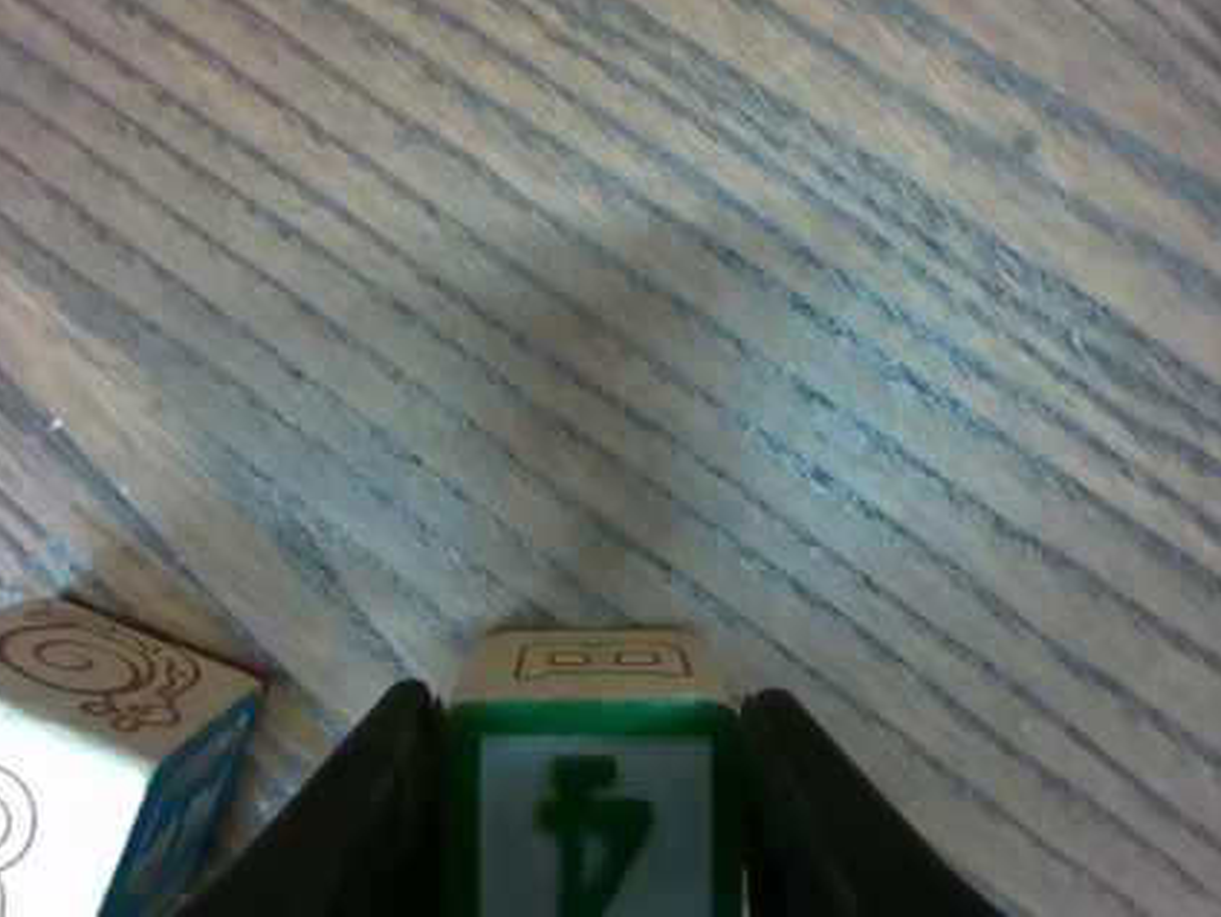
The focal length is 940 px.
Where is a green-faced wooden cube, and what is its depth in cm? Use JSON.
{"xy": [588, 713], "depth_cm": 8.3}
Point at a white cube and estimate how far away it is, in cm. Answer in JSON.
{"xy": [36, 744], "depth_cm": 8.9}
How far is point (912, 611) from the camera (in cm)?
12.3
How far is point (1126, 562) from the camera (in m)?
0.124
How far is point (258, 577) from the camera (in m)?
0.121
